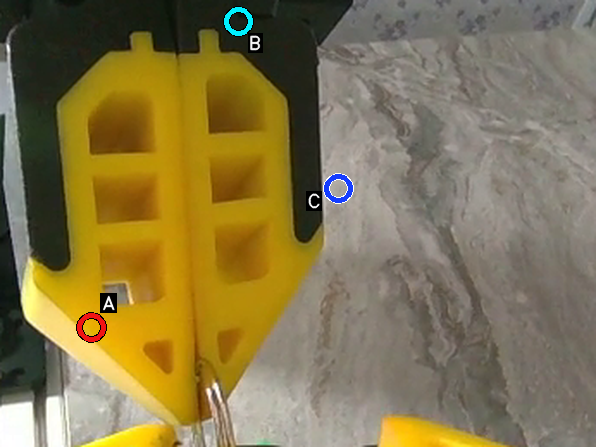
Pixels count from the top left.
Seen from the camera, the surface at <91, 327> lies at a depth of 104 millimetres.
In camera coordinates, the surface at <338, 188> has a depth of 614 millimetres.
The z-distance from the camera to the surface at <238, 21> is 112 millimetres.
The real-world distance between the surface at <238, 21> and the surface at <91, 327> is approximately 55 millimetres.
